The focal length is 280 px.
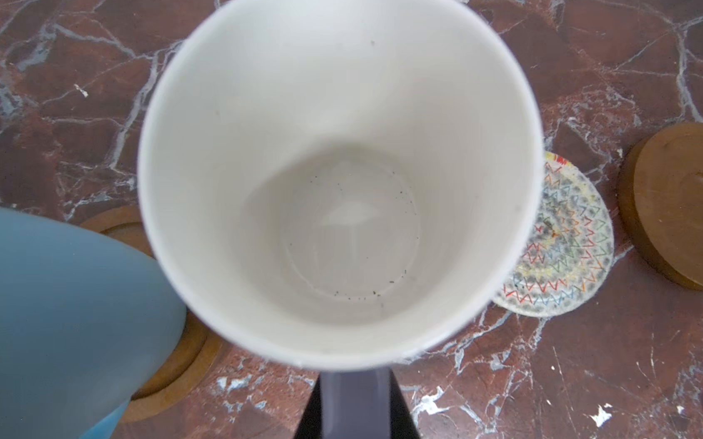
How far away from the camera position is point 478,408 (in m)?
0.164

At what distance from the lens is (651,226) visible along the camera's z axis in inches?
6.99

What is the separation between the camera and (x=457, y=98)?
7.5 centimetres

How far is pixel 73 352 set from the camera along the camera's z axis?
8.3 centimetres

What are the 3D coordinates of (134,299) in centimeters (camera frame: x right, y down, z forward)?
(-8.6, 3.0, 11.3)

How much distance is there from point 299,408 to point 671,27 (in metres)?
0.383

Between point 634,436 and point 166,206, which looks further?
point 634,436

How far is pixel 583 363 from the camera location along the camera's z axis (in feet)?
0.558

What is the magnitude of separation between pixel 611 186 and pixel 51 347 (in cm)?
29.3

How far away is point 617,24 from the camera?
0.220m

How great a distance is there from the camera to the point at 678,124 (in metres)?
0.193

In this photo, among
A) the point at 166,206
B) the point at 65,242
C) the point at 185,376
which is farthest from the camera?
the point at 185,376

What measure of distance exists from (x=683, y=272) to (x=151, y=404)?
32.4cm

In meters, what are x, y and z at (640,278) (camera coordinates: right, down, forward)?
(0.194, 0.037, 0.182)

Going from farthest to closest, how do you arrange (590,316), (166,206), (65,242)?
1. (590,316)
2. (65,242)
3. (166,206)

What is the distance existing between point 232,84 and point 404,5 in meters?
0.048

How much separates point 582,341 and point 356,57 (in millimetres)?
207

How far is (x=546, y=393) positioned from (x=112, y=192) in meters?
0.295

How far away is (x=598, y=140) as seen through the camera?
200 millimetres

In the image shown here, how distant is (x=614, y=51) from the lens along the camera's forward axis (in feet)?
0.706

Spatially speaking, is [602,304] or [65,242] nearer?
[65,242]

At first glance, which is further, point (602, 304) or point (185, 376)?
point (602, 304)

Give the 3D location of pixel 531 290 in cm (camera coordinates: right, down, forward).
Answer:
(11.3, 4.1, 17.1)
